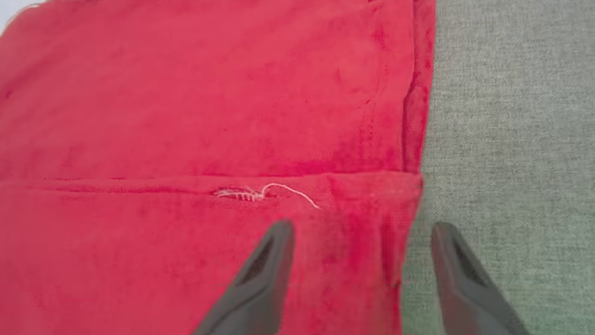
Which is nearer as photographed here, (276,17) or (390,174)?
(390,174)

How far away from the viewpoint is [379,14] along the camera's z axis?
18.4 centimetres

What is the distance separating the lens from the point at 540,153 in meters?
0.135

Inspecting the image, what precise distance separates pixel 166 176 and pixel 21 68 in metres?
0.157

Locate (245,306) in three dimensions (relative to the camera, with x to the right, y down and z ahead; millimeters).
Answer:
(-10, 29, 82)

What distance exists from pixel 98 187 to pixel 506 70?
189 millimetres

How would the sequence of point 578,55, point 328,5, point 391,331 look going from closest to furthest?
point 391,331, point 578,55, point 328,5

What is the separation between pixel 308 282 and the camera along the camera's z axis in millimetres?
130

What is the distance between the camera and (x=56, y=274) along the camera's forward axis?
173 millimetres

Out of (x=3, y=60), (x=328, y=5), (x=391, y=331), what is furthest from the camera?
(x=3, y=60)

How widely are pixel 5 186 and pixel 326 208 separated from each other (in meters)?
0.168

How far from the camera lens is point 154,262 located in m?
0.158

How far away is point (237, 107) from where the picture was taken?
184 millimetres

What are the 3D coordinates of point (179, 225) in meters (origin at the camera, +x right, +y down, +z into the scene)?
(-0.046, 0.023, 0.160)

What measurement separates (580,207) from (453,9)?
0.379 ft

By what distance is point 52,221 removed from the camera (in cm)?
18.6

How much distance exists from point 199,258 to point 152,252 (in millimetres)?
22

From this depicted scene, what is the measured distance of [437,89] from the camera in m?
0.164

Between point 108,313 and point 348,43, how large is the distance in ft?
0.499

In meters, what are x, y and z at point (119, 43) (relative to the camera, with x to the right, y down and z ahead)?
(-0.106, -0.075, 0.248)

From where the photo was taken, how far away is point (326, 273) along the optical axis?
130 millimetres

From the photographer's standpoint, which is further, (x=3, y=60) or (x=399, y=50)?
(x=3, y=60)

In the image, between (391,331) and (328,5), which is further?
(328,5)
